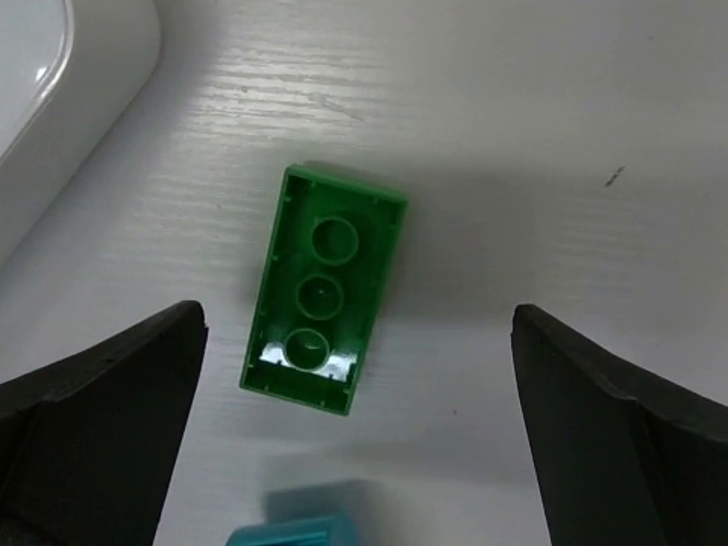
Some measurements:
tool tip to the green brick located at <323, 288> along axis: 1.1 cm
